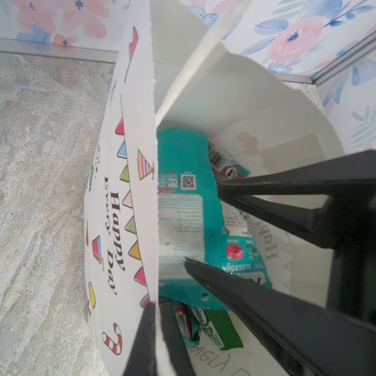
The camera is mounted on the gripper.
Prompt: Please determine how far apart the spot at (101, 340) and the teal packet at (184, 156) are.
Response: 14.9cm

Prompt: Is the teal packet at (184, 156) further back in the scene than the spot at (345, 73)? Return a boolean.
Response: False

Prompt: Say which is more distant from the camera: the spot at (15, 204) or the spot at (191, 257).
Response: The spot at (15, 204)

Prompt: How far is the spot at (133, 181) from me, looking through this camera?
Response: 9.5cm

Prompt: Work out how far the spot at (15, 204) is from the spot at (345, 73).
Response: 92.6cm

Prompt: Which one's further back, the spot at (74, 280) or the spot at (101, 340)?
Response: The spot at (74, 280)

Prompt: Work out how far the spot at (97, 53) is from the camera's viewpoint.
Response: 37.8cm

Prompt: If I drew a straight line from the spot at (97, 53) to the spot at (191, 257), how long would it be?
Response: 39.9cm

